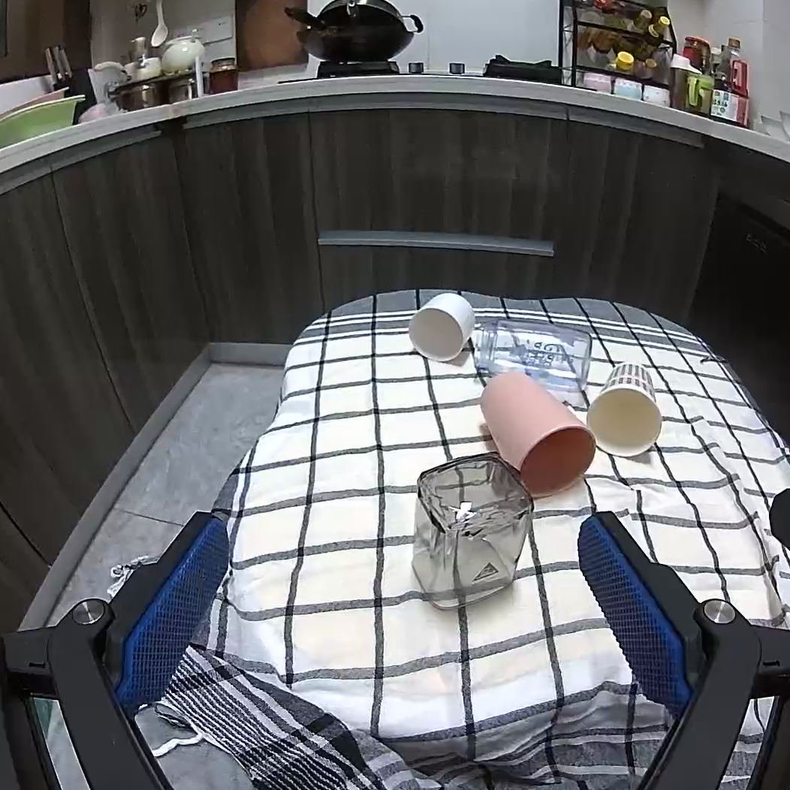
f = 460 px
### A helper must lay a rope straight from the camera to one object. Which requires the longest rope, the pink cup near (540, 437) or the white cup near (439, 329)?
The white cup

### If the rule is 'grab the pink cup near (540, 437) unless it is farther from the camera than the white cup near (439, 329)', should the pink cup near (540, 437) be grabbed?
Yes

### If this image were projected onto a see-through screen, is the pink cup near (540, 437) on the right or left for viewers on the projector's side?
Right

